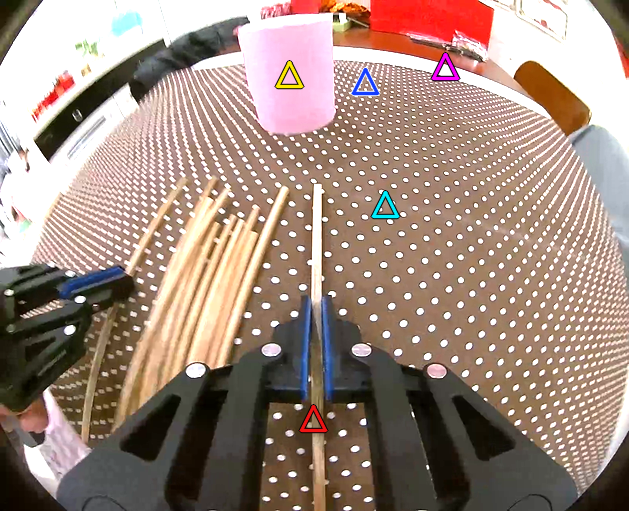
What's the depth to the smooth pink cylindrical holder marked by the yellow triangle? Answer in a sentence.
The distance between the lens and the smooth pink cylindrical holder marked by the yellow triangle is 0.163 metres.
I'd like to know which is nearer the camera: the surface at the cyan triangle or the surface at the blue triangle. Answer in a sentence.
The nearer to the camera, of the surface at the cyan triangle and the surface at the blue triangle, is the surface at the cyan triangle.
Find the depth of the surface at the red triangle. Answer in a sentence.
As far as I can tell, the surface at the red triangle is 0.097 metres from the camera.
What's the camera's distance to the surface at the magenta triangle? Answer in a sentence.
Seen from the camera, the surface at the magenta triangle lies at a depth of 0.322 metres.
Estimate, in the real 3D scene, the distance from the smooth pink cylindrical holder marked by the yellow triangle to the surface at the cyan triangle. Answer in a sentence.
The direct distance between the smooth pink cylindrical holder marked by the yellow triangle and the surface at the cyan triangle works out to 0.131 metres.
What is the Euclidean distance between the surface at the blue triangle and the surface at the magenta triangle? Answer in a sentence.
Measured in 3D, the distance from the surface at the blue triangle to the surface at the magenta triangle is 0.220 metres.
